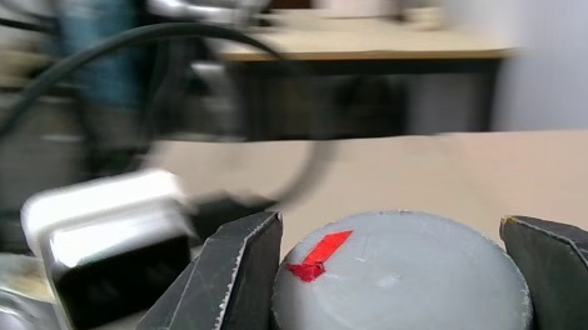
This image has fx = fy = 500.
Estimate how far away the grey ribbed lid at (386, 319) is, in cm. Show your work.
True size ≈ 4.2 cm
Endpoints: (273, 319), (531, 319)
Apparent size = 531 - 273 = 258 px
Depth = focal length · true size / apparent size = 500 · 4.2 / 258 = 8.1 cm
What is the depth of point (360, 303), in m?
0.082
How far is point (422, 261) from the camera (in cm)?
9.2
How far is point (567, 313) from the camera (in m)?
0.076
